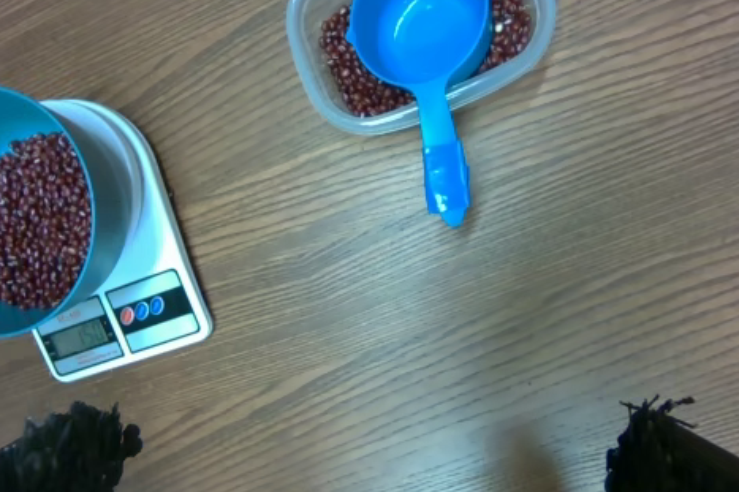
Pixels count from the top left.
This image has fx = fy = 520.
Say whether the arm needs to shift left or right to align with the small blue scoop at (418, 35). Answer in a sentence.
Relative to the end effector, the small blue scoop at (418, 35) falls on the right.

sideways move needed to align with the scale at (141, 320)? Answer in a sentence.
The side offset from the fingertips to the scale at (141, 320) works out to 19.1 cm left.

What is the depth gap between the gripper fingertips and the scale at (141, 320), along the approach direction only? Answer in a sentence.
Along where the gripper points, the separation between its tips and the scale at (141, 320) is 28.1 cm.

